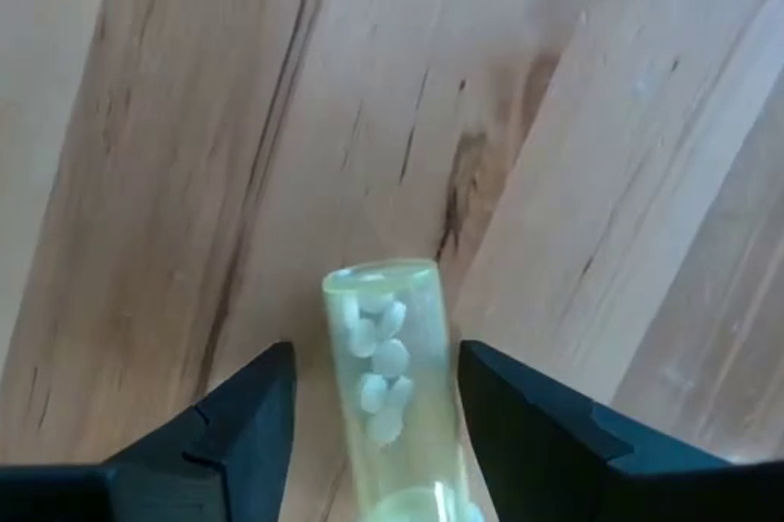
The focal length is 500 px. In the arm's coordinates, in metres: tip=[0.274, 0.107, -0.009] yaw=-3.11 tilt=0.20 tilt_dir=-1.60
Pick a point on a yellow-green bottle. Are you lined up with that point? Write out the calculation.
Yellow-green bottle: at (392, 401)
Spot straight below the gripper: (385, 359)
Gap right in the picture ≈ 0.001 m
Gap up in the picture ≈ -0.007 m
Picture right, in the arm's axes = (cos(yaw), sin(yaw)) = (cos(-3.11), sin(-3.11)) = (-1.000, -0.032)
Picture up, in the arm's axes = (-sin(yaw), cos(yaw)) = (0.032, -1.000)
Move = gap right * picture right + gap up * picture up = 0.001 * (-1.000, -0.032) + (-0.007) * (0.032, -1.000) = (-0.001, 0.007) m
Target = tip + move = (0.274, 0.107) + (-0.001, 0.007) = (0.273, 0.114) m
Distance to move = sqrt((-0.001)^2 + 0.007^2) = 0.007 m
Lined up (within 0.02 m)? 0.007 < 0.02, so yes
